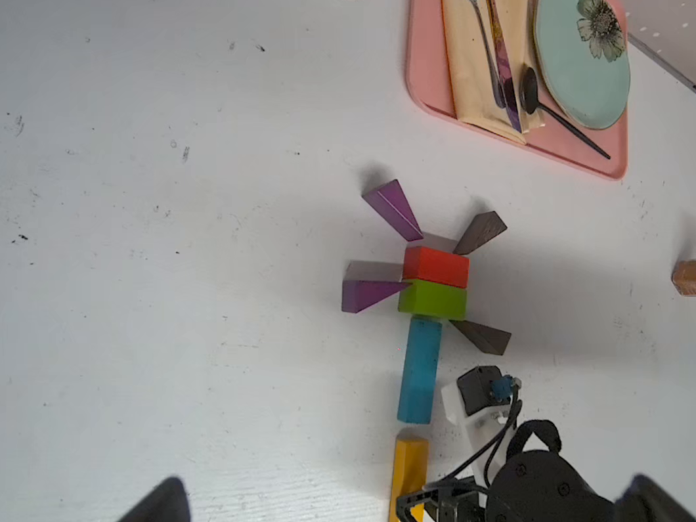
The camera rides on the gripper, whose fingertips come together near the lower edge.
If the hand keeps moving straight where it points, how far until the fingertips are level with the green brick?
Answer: about 0.289 m
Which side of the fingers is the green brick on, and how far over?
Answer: 0.025 m to the right
